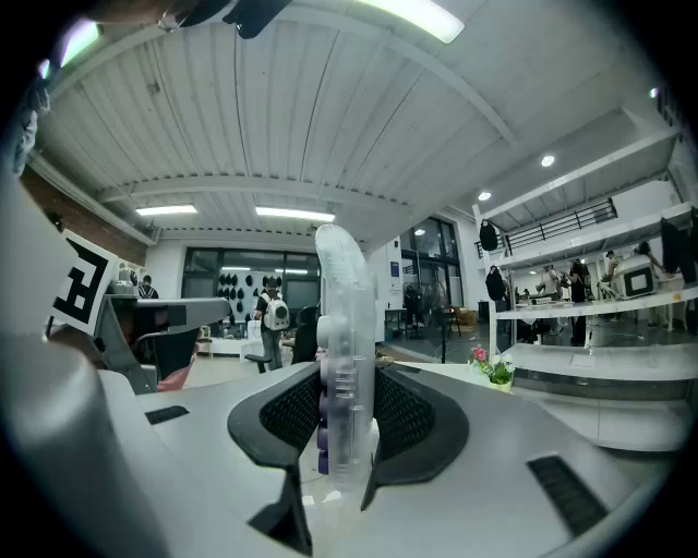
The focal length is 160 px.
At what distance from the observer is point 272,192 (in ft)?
6.483

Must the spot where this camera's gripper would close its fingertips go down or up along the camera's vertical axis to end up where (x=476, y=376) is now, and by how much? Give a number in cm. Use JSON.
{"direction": "down", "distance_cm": 39.9}

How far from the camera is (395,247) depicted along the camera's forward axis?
4.882 metres

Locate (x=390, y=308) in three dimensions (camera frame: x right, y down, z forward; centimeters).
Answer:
(113.3, 74.5, 444.1)

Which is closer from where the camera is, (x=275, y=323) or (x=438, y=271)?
(x=275, y=323)

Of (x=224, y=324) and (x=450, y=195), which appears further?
(x=224, y=324)

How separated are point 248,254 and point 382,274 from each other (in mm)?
3587

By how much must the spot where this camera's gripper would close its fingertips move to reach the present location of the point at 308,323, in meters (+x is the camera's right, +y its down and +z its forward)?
(-0.326, 0.274, 1.160)

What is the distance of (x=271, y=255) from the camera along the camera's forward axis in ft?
12.757

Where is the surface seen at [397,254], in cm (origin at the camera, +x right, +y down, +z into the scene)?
(144.9, -84.3, 486.7)

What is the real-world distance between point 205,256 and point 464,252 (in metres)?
8.717

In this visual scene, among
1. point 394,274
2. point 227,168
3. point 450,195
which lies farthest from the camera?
point 394,274

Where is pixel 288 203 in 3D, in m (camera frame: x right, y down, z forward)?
(-1.056, -1.357, 2.570)

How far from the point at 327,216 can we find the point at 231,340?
123.71 inches

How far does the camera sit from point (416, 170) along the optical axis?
1881mm

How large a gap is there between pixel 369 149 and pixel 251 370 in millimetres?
3693

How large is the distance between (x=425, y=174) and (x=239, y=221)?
3555 millimetres

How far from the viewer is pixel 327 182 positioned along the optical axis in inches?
83.98

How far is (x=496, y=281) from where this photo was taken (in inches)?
39.36

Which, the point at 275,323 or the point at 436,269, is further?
the point at 436,269

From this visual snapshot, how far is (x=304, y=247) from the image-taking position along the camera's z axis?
3.965 meters

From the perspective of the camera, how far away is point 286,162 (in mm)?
1715

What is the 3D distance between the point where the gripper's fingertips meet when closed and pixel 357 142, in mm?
2117

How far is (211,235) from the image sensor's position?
3.126 m

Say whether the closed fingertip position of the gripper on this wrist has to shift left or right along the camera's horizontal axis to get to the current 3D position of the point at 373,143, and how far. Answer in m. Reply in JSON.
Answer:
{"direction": "right", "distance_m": 0.269}

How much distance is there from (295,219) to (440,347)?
3820 mm

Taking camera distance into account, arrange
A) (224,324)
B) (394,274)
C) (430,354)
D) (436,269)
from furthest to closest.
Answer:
1. (436,269)
2. (394,274)
3. (224,324)
4. (430,354)
